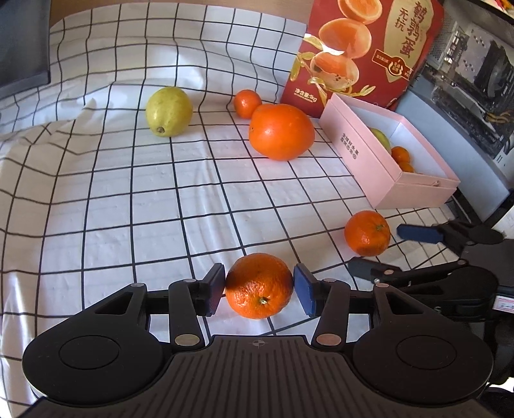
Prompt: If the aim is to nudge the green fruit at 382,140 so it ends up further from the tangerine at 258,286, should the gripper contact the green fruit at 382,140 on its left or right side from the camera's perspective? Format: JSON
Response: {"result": "left"}

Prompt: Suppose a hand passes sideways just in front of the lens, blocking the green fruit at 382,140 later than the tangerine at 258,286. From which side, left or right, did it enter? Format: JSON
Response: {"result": "left"}

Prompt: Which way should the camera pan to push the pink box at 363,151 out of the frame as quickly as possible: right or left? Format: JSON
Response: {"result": "left"}

